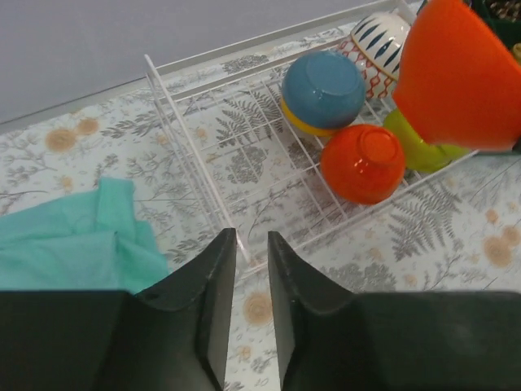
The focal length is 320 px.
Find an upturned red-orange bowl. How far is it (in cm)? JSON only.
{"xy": [362, 163], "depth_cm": 38.1}
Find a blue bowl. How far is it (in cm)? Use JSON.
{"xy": [323, 88], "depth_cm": 39.9}
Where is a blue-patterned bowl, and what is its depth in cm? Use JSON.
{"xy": [378, 41], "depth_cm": 43.1}
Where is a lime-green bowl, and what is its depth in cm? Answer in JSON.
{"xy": [411, 147], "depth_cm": 42.3}
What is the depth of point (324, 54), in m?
0.418
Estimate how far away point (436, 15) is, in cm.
17.2
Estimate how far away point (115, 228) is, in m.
0.381
